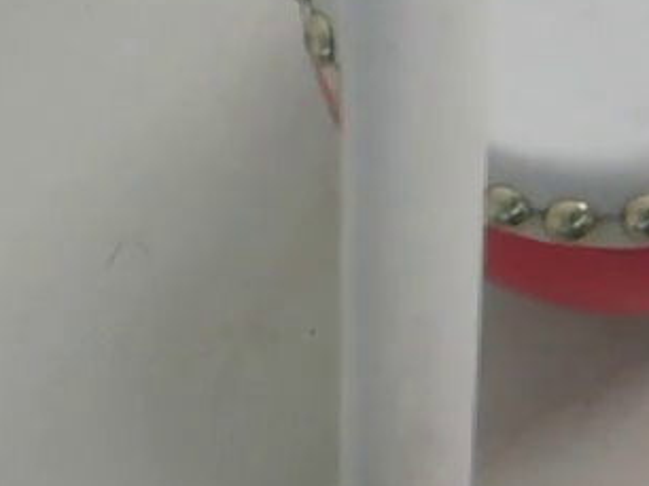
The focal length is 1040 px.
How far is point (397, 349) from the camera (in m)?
0.10
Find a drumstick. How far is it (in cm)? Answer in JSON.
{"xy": [414, 54], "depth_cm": 8.8}
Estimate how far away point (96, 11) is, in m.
0.32
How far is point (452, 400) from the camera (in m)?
0.10
